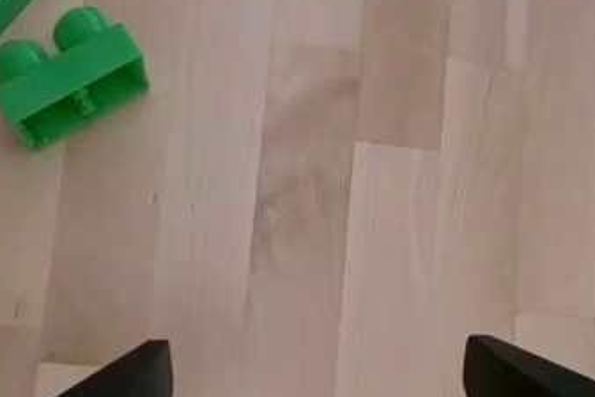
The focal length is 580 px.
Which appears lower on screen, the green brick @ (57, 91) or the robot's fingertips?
The robot's fingertips

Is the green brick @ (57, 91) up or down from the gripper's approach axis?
Up

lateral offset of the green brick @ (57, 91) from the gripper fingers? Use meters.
Left 0.093 m

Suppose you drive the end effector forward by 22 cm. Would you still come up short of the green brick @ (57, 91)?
Nope

